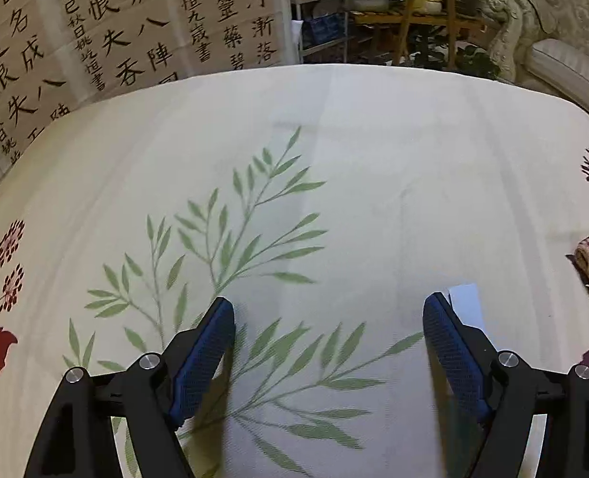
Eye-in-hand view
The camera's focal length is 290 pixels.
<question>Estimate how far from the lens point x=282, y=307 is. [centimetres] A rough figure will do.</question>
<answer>~12 centimetres</answer>
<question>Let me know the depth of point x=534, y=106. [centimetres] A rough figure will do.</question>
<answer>~19 centimetres</answer>
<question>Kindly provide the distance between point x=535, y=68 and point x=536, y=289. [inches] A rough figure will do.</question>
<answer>~58 inches</answer>
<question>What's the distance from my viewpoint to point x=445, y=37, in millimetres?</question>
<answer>~843 millimetres</answer>
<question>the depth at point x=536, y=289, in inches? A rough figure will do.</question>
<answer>~4 inches</answer>
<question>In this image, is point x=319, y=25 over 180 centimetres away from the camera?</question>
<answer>Nope</answer>
